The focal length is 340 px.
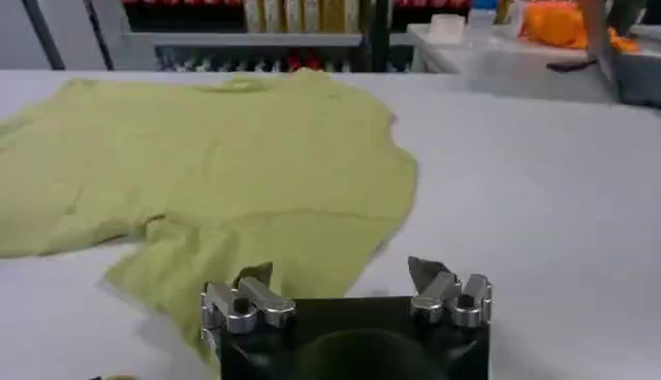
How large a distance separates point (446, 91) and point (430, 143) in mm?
214

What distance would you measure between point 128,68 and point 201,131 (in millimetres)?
1146

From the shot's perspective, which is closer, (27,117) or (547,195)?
(547,195)

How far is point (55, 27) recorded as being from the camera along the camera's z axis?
1735 millimetres

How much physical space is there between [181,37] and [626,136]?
1.327 metres

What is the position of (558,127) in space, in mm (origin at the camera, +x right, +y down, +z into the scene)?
(316, -97, 478)

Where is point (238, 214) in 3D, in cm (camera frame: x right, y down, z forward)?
(-8.6, 1.6, 30.4)

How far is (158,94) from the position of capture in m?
0.543

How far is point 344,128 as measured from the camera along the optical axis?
453 mm

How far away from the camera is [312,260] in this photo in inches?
10.29

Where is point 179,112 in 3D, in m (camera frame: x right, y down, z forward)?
(-0.223, -0.121, 0.489)

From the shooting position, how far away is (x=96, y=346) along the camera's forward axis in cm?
20.3

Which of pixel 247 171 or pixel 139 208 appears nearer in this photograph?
pixel 139 208

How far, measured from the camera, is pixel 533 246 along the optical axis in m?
0.280

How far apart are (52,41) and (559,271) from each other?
7.838ft

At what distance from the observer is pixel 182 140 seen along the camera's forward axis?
0.418 m

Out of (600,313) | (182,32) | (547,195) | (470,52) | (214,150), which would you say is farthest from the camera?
(182,32)

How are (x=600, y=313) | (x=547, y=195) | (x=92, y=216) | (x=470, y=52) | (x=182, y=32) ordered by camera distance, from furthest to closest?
(x=182, y=32) → (x=470, y=52) → (x=547, y=195) → (x=92, y=216) → (x=600, y=313)

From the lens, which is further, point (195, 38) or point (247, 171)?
point (195, 38)

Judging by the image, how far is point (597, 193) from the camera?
345 millimetres

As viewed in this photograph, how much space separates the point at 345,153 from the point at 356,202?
0.095 meters

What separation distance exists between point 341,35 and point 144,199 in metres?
1.146

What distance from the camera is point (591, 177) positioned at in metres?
0.372
